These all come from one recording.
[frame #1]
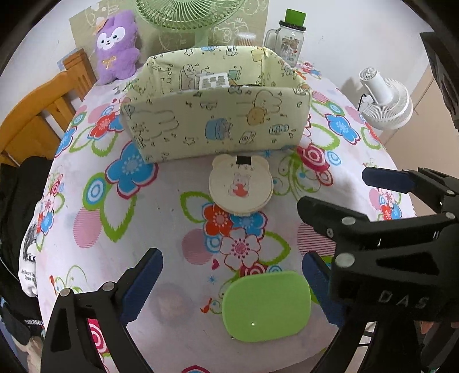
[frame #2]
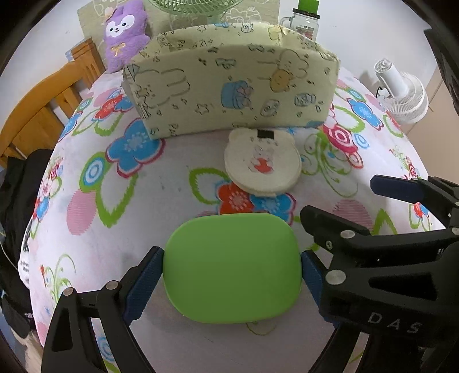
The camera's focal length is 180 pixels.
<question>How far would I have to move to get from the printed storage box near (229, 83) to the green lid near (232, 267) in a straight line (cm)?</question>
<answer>14.1 centimetres</answer>
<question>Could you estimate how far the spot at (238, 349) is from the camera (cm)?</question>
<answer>10.1 centimetres</answer>
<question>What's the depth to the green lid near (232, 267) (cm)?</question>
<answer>10.0 centimetres</answer>
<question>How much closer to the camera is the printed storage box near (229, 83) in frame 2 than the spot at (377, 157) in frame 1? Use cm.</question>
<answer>12.5 centimetres</answer>
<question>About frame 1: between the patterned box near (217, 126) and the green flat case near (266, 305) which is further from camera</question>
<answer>The patterned box</answer>
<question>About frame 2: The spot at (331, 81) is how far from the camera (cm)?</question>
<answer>12.1 centimetres</answer>
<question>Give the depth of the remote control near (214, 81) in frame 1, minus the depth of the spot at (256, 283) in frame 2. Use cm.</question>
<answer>11.6 centimetres</answer>
